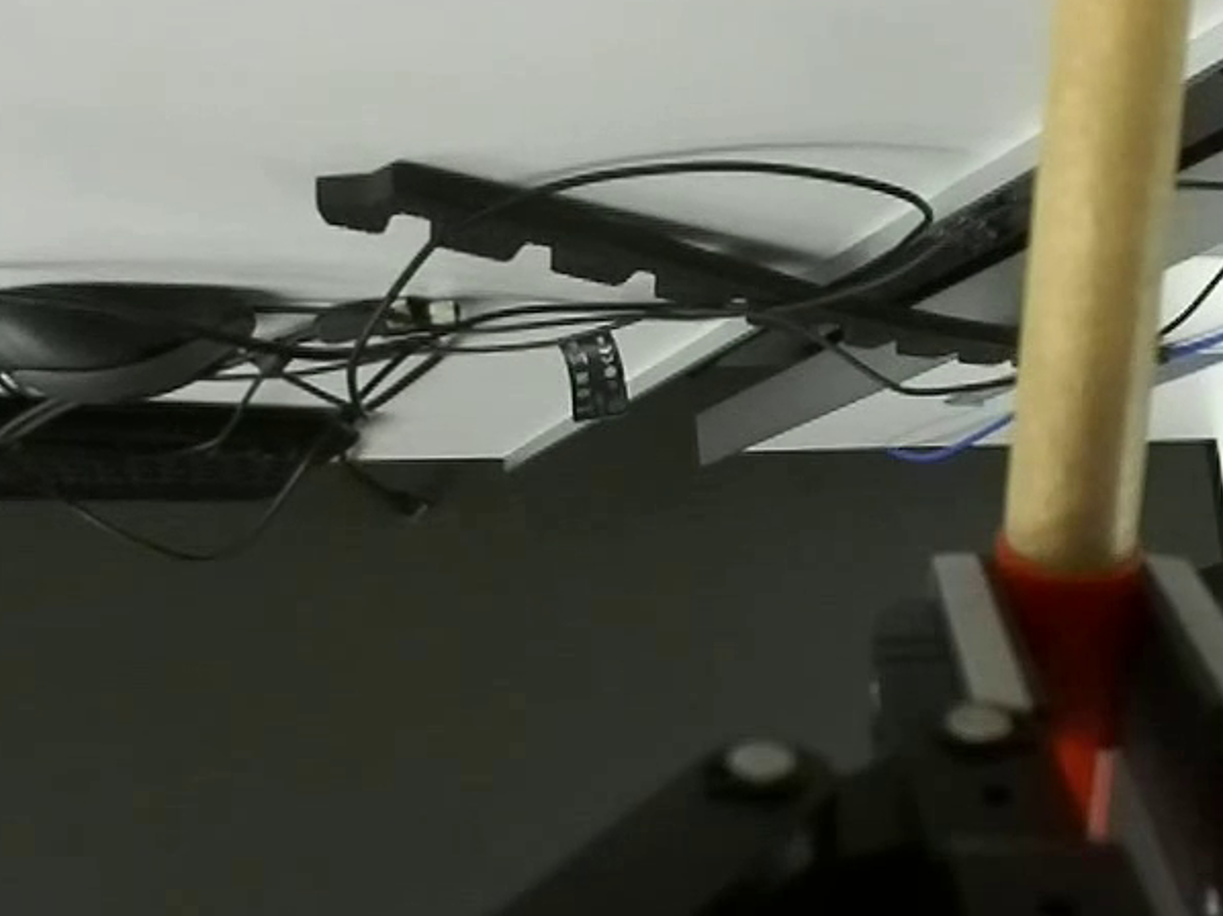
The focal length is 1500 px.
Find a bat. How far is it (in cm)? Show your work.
Position in the image: (1113, 195)
Edges: (1026, 274), (1158, 288)
Size in pixels = √((1158 - 1026)² + (288 - 274)²) = 133 px
Real size ≈ 1.3 cm
Distance = focal length × real size / size in pixels = 1500 × 1.3 / 133 = 14.7 cm
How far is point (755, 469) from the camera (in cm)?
120.5
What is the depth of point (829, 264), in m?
0.655
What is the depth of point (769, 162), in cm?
52.2
